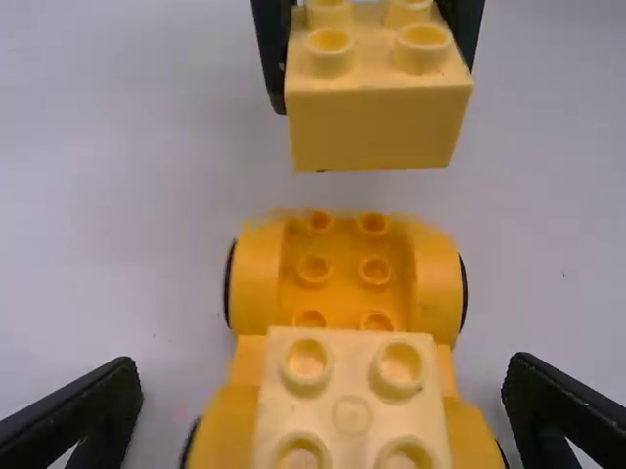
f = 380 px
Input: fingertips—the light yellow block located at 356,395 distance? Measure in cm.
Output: 3.1
